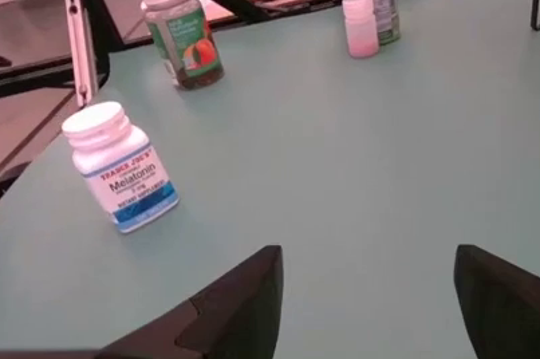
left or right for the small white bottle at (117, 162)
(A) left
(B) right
A
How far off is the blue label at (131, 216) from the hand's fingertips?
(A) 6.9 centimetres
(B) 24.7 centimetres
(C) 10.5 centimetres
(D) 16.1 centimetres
B
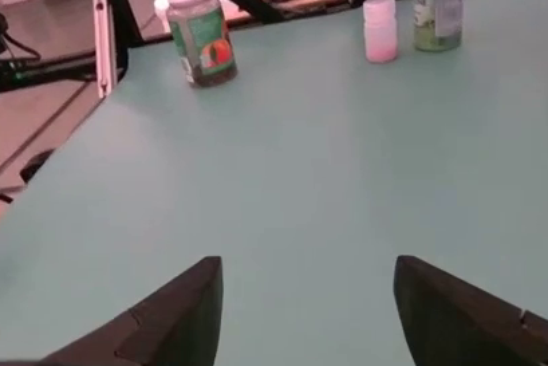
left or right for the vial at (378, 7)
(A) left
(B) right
B
